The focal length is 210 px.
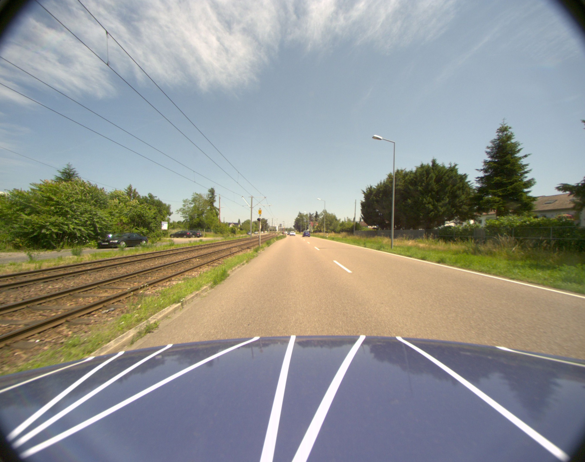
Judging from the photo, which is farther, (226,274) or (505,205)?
(505,205)

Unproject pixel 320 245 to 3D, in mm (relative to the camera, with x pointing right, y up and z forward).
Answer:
(3136, -1367, 23637)

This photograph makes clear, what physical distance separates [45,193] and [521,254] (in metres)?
29.0

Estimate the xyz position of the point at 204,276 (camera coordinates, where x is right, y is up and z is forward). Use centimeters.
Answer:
(-325, -155, 748)

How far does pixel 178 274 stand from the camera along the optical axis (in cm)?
808

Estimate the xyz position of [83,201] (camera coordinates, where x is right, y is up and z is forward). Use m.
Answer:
(-16.97, 2.59, 16.57)

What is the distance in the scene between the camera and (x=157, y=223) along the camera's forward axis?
26.6 m

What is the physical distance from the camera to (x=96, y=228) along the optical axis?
17.3 meters

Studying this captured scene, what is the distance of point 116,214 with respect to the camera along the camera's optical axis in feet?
69.3

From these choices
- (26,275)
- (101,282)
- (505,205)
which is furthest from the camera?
(505,205)

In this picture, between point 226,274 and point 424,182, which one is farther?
point 424,182

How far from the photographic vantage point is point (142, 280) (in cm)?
701

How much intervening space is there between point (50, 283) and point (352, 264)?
10.9 meters

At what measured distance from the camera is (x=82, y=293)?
5.26 metres

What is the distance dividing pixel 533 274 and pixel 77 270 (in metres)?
17.1

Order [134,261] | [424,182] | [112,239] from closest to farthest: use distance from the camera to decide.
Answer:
[134,261], [112,239], [424,182]

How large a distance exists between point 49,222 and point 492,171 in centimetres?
3904

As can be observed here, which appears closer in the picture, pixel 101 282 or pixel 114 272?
pixel 101 282

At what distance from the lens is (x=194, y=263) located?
35.3 feet

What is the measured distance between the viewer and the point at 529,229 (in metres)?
15.1

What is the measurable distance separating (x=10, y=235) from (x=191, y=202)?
60.4 metres

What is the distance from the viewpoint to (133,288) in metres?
6.22

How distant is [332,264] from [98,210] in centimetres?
1950
